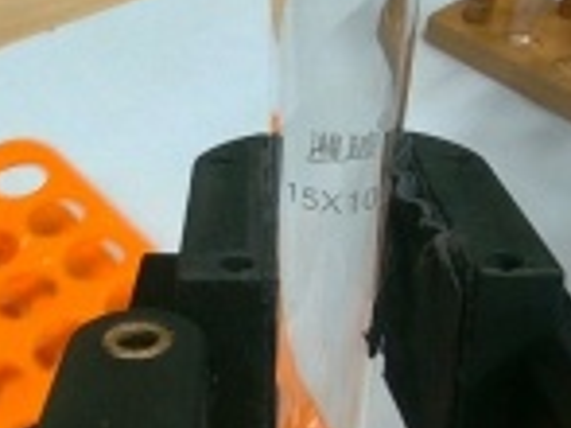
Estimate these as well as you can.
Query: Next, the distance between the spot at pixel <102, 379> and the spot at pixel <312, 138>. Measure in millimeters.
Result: 28
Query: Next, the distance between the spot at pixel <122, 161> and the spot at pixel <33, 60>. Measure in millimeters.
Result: 89
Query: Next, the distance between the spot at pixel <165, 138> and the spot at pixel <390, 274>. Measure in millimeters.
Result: 282
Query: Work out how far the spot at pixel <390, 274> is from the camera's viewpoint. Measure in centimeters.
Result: 9.3
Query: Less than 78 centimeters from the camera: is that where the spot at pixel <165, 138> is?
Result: Yes.
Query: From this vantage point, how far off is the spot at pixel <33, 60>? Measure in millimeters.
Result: 400
